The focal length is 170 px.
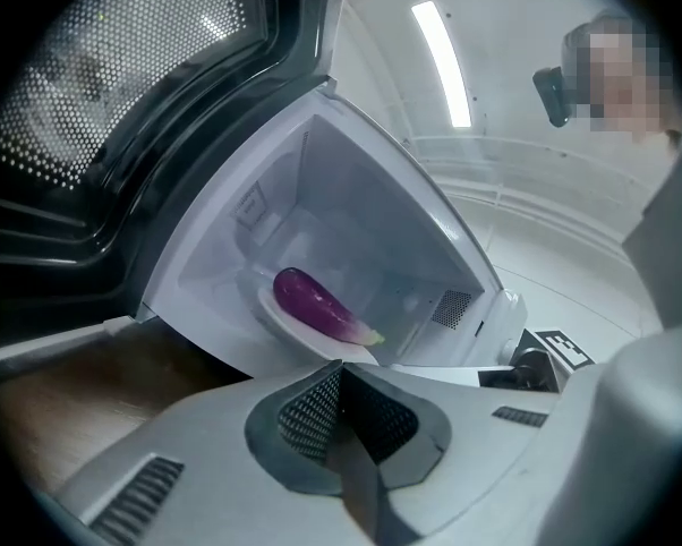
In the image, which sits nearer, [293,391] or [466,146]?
[293,391]

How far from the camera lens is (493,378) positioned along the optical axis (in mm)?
74

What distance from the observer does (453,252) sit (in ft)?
0.555

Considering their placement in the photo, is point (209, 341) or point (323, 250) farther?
point (323, 250)

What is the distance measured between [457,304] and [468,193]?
2361 millimetres

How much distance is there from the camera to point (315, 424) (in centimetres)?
7.2

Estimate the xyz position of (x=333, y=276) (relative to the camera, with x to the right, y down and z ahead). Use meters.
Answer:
(-0.018, 0.010, 0.409)

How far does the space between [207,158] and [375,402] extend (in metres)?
0.160

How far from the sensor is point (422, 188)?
0.473ft

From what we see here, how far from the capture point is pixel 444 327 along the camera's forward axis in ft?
0.691

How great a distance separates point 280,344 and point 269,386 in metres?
0.072

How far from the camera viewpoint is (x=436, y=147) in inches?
79.80

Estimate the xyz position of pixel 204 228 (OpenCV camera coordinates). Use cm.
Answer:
(-9.4, -3.1, 9.9)

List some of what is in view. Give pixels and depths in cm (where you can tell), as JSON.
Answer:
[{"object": "purple eggplant", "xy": [312, 301], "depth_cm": 16.8}, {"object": "white plate", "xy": [299, 332]}]

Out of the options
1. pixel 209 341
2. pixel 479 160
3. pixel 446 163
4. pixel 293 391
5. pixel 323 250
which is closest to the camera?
pixel 293 391

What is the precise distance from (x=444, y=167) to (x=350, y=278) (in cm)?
280.6

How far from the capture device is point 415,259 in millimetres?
265

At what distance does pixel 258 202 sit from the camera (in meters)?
0.230
